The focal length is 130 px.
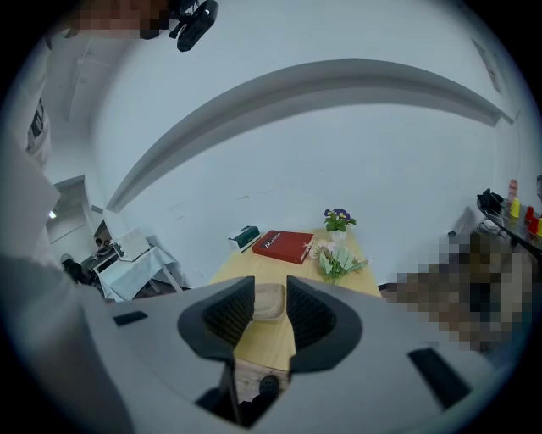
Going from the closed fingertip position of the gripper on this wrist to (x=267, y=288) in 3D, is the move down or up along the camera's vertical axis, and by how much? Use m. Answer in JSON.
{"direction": "down", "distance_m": 0.173}

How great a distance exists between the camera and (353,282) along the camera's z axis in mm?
318

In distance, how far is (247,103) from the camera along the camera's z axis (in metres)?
0.519

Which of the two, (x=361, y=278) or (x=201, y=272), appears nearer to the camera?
(x=361, y=278)

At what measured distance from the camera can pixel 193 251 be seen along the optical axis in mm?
1002

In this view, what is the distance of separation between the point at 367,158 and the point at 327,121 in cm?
26.6

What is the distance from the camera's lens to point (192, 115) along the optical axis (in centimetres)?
46.8

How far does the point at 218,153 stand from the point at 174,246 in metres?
0.999

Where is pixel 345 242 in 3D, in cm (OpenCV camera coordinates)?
(30.9, 11.6, 48.8)

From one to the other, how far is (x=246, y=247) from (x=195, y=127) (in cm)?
74.4

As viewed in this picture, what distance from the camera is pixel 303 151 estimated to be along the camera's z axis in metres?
0.570

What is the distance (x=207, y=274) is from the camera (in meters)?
1.084

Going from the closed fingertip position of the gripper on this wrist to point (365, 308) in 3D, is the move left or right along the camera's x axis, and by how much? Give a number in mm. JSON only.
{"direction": "right", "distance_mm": 59}

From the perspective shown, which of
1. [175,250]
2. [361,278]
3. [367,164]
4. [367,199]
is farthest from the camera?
[175,250]

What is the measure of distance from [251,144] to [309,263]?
0.610 meters

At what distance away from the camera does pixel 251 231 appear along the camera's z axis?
682 millimetres

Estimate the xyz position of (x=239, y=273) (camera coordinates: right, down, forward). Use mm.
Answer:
(-131, 238, 490)

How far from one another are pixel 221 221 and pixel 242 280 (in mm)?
780

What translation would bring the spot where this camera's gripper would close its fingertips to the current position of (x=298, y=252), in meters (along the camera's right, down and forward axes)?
(0.112, 0.089, 0.371)

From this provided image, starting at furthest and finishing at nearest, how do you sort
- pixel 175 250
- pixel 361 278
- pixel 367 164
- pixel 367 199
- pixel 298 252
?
pixel 175 250 → pixel 367 199 → pixel 367 164 → pixel 298 252 → pixel 361 278

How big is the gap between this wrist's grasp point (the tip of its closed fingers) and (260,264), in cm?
43.8

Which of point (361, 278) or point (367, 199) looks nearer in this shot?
point (361, 278)

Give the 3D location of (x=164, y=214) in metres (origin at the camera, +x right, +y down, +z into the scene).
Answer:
(-0.922, -0.011, 0.921)

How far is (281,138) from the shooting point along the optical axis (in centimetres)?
56.7

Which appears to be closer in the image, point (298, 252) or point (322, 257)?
point (322, 257)

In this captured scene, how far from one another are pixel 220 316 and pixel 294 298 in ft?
0.189

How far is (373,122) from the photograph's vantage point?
44.2cm
